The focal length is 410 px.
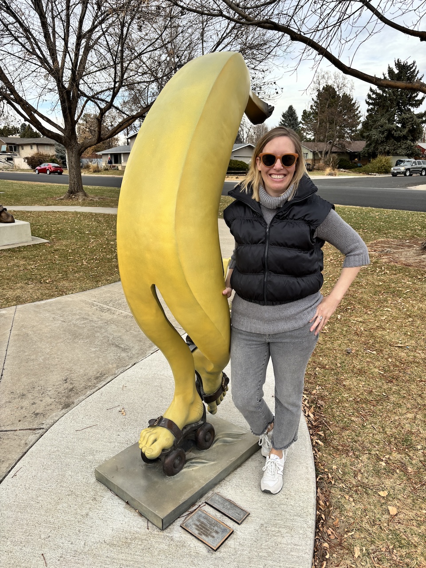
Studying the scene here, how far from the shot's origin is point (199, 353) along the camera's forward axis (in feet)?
7.83

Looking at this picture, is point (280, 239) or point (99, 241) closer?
point (280, 239)

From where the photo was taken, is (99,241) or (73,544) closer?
(73,544)

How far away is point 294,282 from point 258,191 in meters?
0.47

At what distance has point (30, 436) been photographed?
9.33ft

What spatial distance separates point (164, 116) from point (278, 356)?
4.18 feet

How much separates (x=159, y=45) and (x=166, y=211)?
43.5ft

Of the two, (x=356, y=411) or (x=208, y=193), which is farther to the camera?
(x=356, y=411)

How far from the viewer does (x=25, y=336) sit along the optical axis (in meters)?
4.38

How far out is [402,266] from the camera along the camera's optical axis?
6.95 metres

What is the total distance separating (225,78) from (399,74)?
39.0 metres

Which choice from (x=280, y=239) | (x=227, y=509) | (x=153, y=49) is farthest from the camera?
(x=153, y=49)

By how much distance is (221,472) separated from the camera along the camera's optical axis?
7.84ft

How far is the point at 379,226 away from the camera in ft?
34.0

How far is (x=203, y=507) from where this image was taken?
2.23m

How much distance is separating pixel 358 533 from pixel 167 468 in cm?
108

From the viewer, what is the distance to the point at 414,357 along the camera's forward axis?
409cm

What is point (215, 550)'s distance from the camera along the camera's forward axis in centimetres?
199

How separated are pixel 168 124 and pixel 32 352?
3021 millimetres

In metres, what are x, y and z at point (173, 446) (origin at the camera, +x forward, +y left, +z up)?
(2.31, 0.22, -0.91)

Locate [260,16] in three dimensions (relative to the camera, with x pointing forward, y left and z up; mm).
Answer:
(6281, -728, 4085)

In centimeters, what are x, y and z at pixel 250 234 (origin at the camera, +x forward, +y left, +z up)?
(193, -18, 23)

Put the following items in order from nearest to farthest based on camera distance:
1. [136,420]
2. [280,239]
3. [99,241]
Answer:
[280,239] → [136,420] → [99,241]
